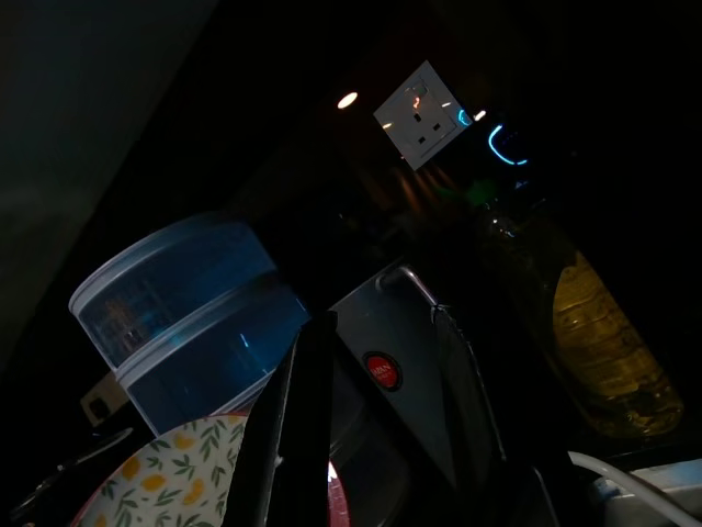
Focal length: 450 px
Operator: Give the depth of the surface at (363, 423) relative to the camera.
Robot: approx. 515 millimeters
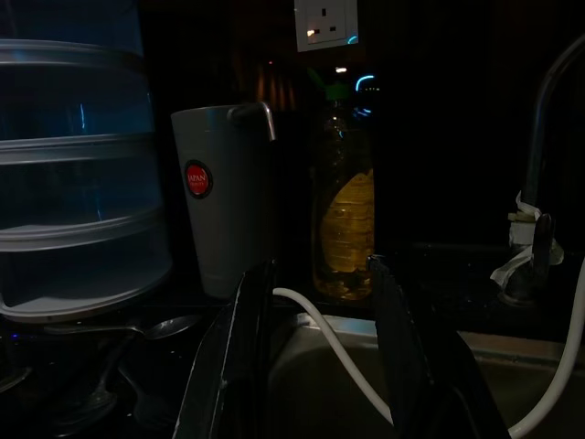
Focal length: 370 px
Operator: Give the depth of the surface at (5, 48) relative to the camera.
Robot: approx. 373 millimeters
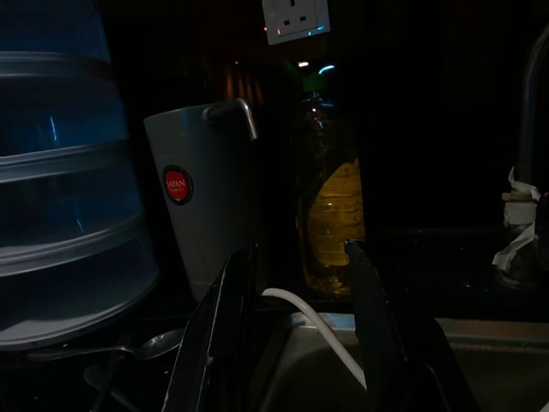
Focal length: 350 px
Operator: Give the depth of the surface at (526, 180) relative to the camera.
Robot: approx. 345 millimeters
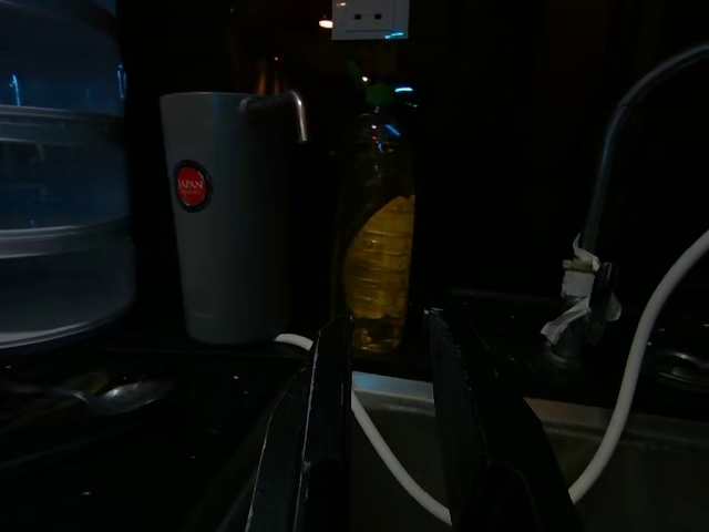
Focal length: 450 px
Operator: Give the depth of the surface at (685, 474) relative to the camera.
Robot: approx. 366 millimeters
